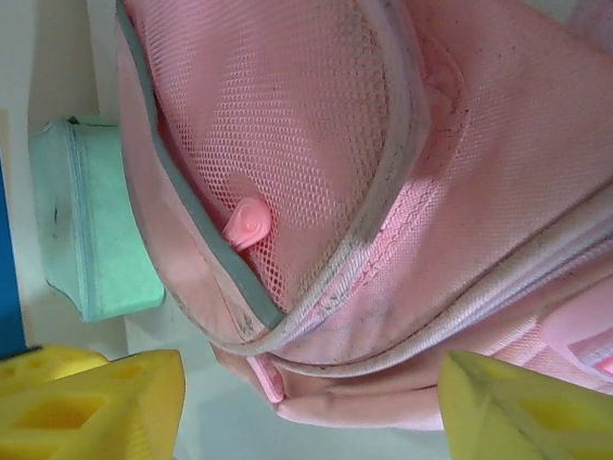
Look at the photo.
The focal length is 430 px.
Q: Which is the closer of the two, the surface at (155, 87) or the surface at (497, 73)?
A: the surface at (497, 73)
Q: farther from camera: the surface at (190, 147) or the surface at (511, 89)?
A: the surface at (190, 147)
Q: what depth is the surface at (273, 298) at
A: 13.7 cm
Q: What distance is the surface at (47, 388) from the camera at?
A: 7.3 cm
Q: What is the Euclidean distance between the surface at (155, 87) and the surface at (47, 388)?
A: 14.2 cm
Q: what depth is the surface at (103, 399) at
A: 7.0 cm
